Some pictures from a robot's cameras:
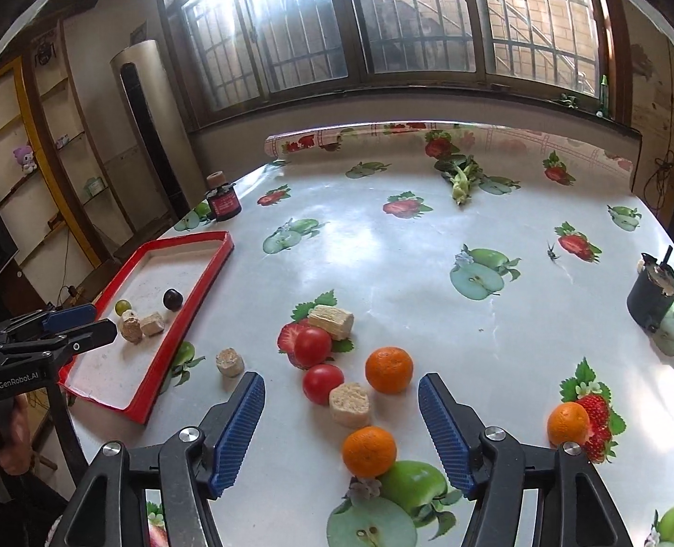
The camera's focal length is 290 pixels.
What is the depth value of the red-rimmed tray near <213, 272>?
14.3 inches

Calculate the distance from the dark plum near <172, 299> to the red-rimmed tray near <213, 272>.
2.6 inches

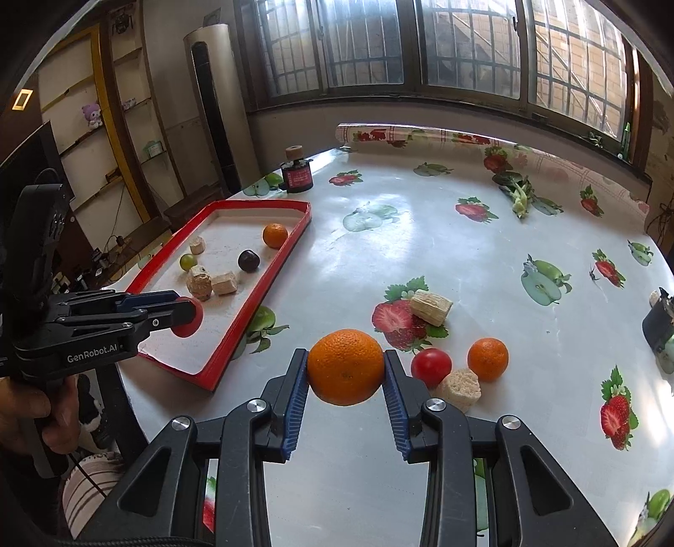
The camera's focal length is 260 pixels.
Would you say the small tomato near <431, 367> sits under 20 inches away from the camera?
yes

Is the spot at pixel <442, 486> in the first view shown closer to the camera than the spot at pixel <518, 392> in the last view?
yes

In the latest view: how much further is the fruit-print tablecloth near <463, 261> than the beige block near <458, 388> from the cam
5.2 inches

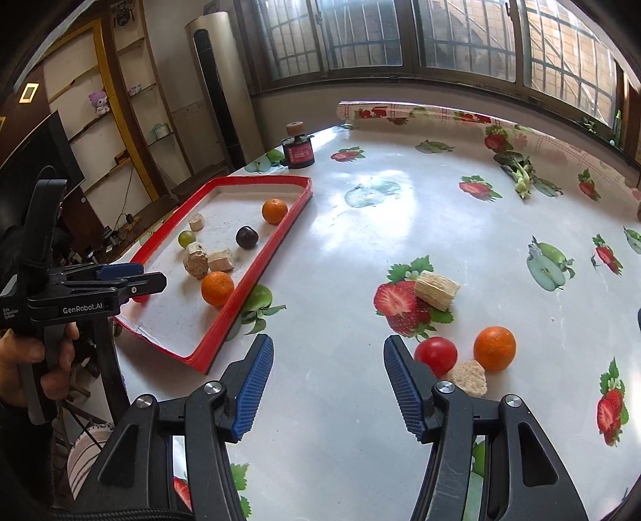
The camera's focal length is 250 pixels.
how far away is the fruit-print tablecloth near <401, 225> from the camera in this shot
11.3 inches

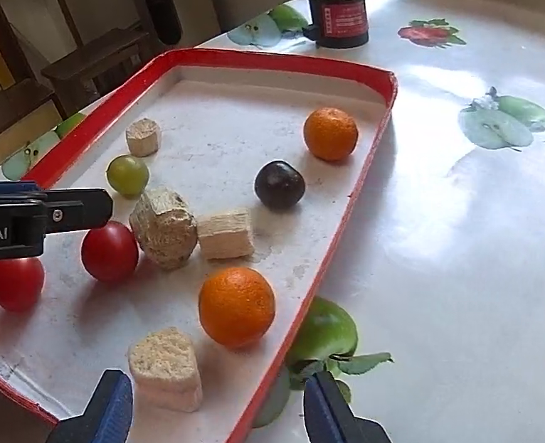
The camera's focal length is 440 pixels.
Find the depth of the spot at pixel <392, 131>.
11.9 inches

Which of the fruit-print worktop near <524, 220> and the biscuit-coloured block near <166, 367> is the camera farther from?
the fruit-print worktop

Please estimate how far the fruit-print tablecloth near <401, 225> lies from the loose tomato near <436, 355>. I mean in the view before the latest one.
7.1 inches

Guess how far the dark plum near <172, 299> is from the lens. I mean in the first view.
12.8 inches

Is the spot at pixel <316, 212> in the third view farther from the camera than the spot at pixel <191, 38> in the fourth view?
no

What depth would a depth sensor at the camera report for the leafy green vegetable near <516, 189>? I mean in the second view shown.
15.5 inches

